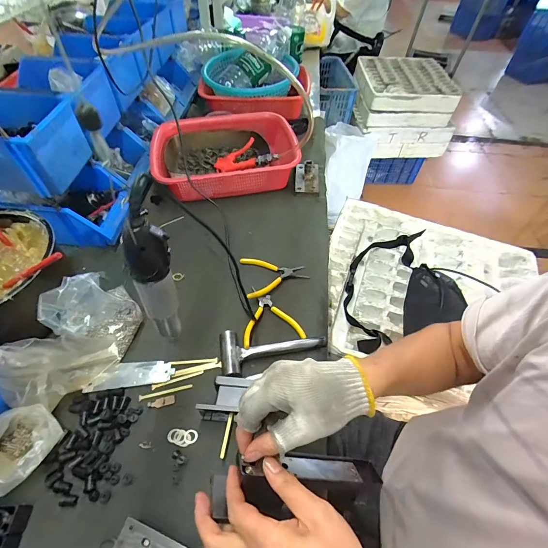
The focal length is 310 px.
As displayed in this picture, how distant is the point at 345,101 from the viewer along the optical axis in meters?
1.603

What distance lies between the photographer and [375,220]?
0.945 m

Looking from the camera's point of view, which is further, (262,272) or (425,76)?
(425,76)

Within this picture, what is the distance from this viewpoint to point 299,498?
28.1 centimetres

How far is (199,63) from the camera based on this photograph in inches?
44.50

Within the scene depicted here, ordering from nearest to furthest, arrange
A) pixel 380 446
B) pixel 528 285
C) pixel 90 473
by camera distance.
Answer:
pixel 528 285 < pixel 90 473 < pixel 380 446

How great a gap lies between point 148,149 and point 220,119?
22.6 cm

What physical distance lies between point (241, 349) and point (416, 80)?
203.0cm

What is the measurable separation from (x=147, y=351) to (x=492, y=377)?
0.503 meters

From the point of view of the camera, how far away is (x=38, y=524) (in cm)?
39.1

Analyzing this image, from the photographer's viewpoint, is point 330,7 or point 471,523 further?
point 330,7

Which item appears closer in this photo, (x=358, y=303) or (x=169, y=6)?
(x=358, y=303)

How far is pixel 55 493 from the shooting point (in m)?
0.405

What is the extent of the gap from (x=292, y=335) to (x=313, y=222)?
31.8cm

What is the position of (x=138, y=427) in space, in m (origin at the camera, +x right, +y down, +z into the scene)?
(-0.202, 0.228, 0.459)

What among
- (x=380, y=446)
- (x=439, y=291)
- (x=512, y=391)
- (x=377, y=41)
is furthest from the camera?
(x=377, y=41)

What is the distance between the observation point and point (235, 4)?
1656 millimetres

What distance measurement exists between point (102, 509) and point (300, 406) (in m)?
0.321

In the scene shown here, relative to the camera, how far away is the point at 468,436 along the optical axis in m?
0.353

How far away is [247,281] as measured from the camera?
0.625 m

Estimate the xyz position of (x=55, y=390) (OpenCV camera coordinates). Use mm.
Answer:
(-320, 171, 452)

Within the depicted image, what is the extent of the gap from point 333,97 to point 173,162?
3.578ft

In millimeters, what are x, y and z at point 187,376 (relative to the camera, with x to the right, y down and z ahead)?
(-142, 168, 505)
